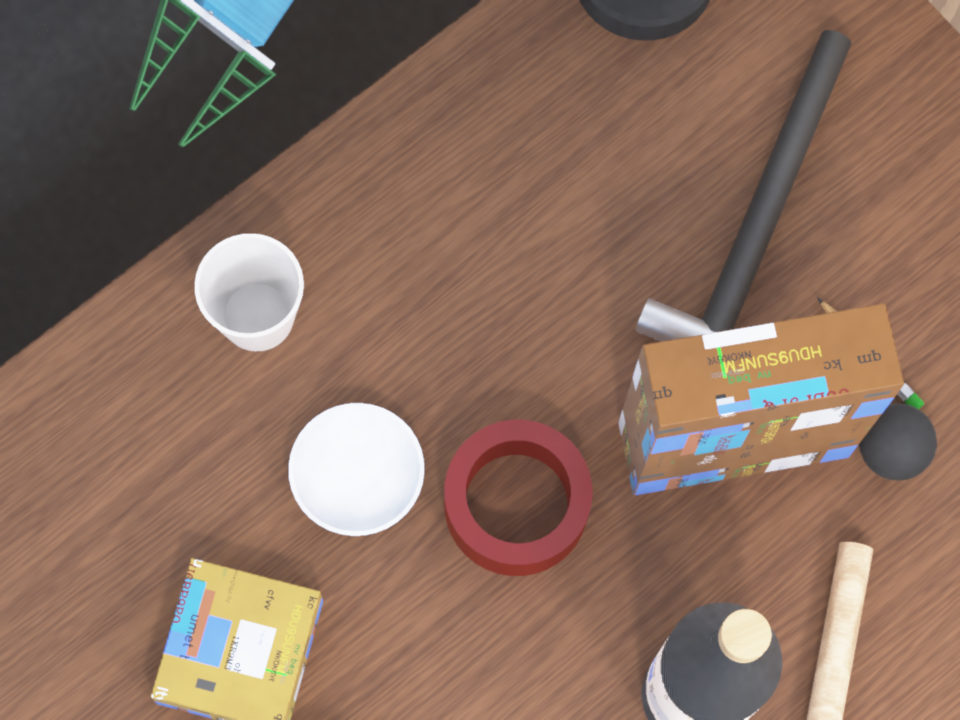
1. Can you estimate how far the ball @ (899, 443) is from the cup @ (250, 290)?
a. 1.19 metres
b. 0.50 metres
c. 0.32 metres
d. 0.77 metres
b
2. Depth of the hammer @ (761, 203) from the viewer?
a. 3.79 metres
b. 1.76 metres
c. 8.20 metres
b
3. What's the distance to the ball @ (899, 443) from the camera position?
a. 0.57 metres
b. 2.88 metres
c. 1.68 metres
d. 0.98 metres
c
4. Where along the depth axis is the bowl @ (356, 469), counting from the camera?
a. 0.54 metres
b. 0.96 metres
c. 0.30 metres
d. 1.72 metres
d
5. How far is the cup @ (250, 290) from me, looking through this camera?
a. 5.72 metres
b. 1.75 metres
c. 3.17 metres
b
